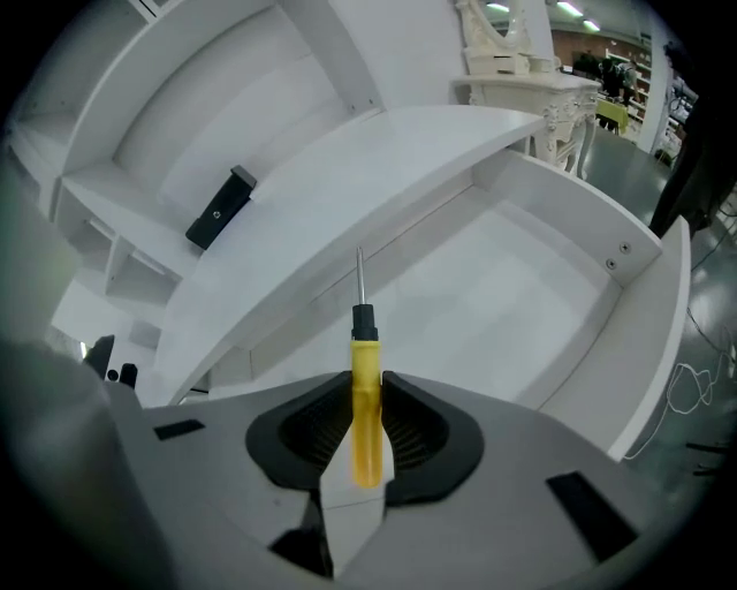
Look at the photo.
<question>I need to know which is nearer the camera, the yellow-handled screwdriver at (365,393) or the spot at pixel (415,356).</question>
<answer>the yellow-handled screwdriver at (365,393)</answer>
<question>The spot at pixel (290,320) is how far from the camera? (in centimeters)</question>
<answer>27.3 cm</answer>
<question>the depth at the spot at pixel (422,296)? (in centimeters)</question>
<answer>20.8 cm</answer>
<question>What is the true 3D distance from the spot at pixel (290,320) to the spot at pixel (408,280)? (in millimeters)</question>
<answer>198 mm</answer>
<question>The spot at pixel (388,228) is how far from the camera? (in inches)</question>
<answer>9.6 in</answer>
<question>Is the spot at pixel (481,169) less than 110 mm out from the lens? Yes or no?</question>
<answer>no</answer>
